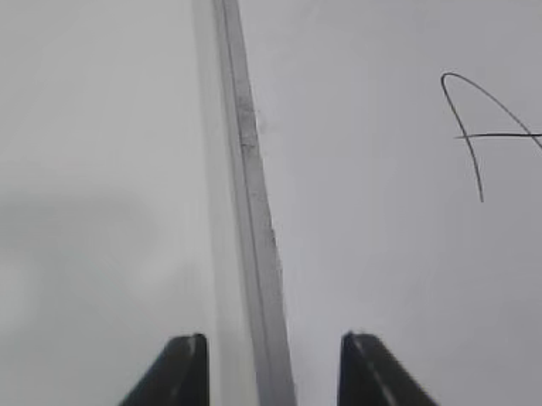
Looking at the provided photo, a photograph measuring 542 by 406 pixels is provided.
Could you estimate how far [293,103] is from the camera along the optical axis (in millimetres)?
482

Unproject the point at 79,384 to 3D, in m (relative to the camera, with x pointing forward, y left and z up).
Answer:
(0.356, 0.098, -0.093)

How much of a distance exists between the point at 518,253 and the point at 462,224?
0.04m

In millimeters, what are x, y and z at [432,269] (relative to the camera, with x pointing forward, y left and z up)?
(399, -92, -38)

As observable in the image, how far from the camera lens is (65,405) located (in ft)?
1.14

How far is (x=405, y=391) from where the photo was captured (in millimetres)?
96

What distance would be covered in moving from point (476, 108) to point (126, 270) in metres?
0.26

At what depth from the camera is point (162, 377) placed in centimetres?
9.8

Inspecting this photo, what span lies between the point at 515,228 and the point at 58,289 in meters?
0.27

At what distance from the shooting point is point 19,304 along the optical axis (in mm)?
383

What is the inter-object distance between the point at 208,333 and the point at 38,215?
0.13 meters

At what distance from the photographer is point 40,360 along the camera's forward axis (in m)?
0.36

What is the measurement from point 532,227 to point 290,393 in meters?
0.18

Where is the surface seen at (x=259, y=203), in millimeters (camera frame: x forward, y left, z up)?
(428, 7, 0)

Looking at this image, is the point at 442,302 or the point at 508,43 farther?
the point at 508,43

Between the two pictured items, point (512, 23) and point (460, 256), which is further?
point (512, 23)

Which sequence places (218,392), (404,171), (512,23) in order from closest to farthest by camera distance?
(218,392), (404,171), (512,23)

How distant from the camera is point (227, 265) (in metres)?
0.40

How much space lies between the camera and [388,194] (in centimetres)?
43.3

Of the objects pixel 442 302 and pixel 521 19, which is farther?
pixel 521 19

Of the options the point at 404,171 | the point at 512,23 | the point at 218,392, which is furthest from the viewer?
the point at 512,23

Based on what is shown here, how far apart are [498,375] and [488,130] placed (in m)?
0.18

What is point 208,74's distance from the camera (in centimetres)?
50.1
